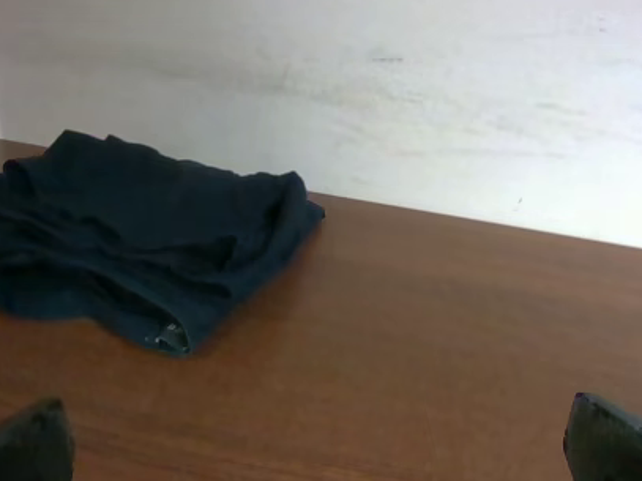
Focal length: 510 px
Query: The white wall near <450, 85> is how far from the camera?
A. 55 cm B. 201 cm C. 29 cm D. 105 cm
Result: A
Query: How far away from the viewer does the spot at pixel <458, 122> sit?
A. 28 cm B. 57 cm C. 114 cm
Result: B
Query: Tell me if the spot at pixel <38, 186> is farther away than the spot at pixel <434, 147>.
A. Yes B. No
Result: B
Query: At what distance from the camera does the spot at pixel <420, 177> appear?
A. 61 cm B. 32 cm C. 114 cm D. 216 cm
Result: A
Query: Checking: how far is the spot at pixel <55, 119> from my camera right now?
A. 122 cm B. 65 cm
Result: B
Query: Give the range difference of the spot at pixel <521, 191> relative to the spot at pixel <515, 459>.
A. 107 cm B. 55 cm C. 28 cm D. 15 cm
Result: C
